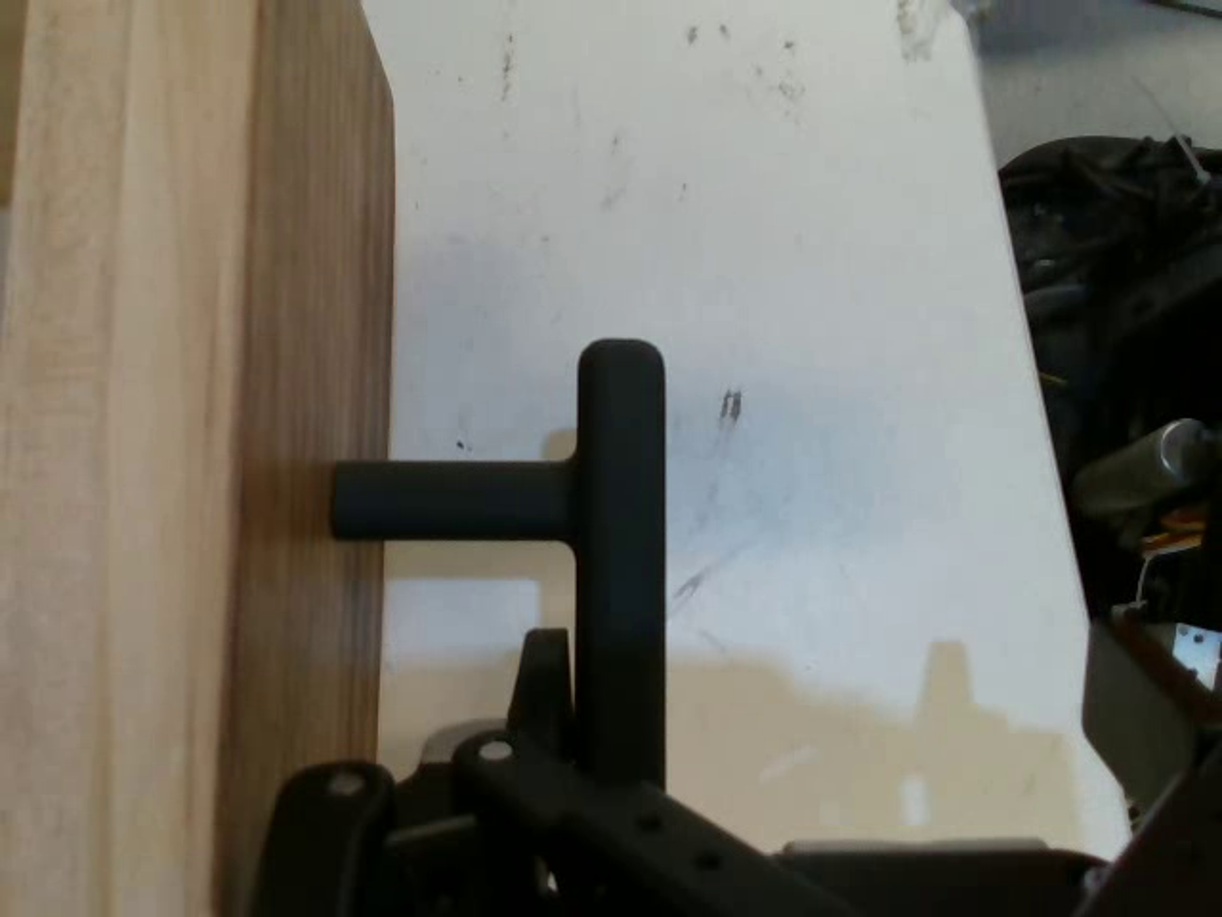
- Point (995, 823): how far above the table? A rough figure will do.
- 0 cm
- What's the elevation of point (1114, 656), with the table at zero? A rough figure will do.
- 10 cm
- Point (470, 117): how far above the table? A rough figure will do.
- 0 cm
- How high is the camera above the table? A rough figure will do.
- 26 cm
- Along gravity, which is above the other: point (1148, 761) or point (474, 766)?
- Point (474, 766)
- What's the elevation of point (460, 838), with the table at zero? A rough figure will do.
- 13 cm
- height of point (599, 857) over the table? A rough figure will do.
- 15 cm
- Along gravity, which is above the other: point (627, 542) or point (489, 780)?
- Point (489, 780)
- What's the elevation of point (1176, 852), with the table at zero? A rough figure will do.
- 16 cm
